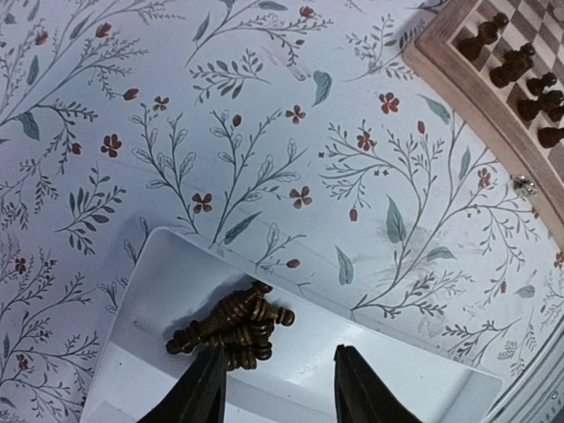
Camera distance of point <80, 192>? 18.2 centimeters.
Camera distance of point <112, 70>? 18.7 centimeters.
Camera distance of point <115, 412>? 16.8 centimeters.
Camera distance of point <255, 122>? 19.0 centimeters.
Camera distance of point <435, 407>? 18.5 centimeters.
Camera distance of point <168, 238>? 18.3 centimeters.
